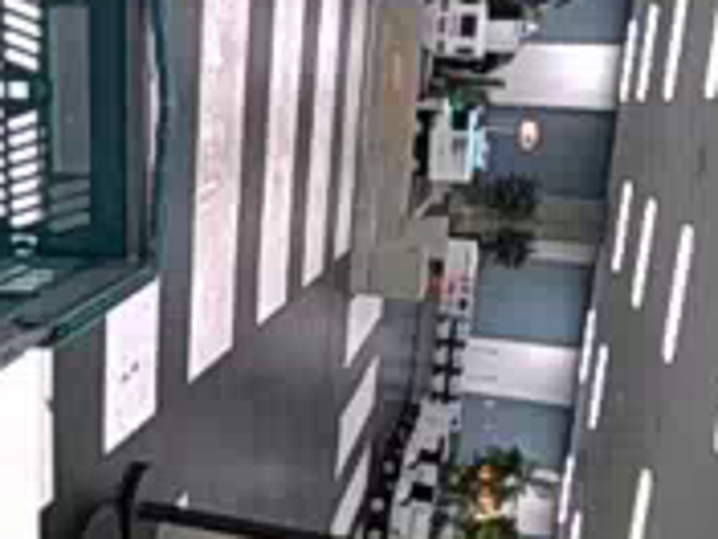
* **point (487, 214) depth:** 1438.0cm
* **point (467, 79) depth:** 1015.0cm
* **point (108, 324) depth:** 256.2cm
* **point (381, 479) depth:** 960.0cm
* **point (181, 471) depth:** 337.1cm
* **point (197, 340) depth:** 338.1cm
